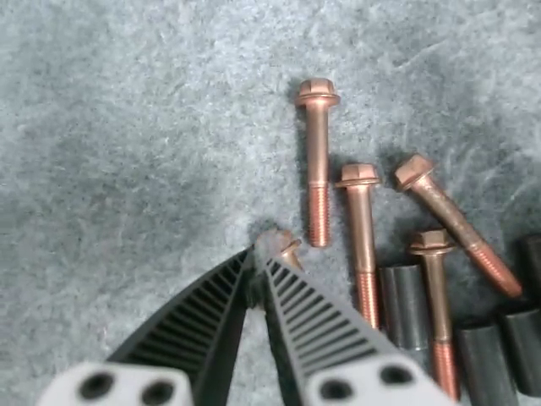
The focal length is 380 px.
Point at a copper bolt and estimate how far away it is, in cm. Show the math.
Position in the image: (414, 173)
Edge pixels: (404, 163), (507, 267)
Size in pixels = √((507 − 404)² + (267 − 163)²) = 146 px
True size ≈ 6.2 cm
Distance = focal length × true size ÷ size in pixels = 380 × 6.2 ÷ 146 = 16.1 cm
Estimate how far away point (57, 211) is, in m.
0.18
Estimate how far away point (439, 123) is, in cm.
17.5
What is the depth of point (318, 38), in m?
0.18
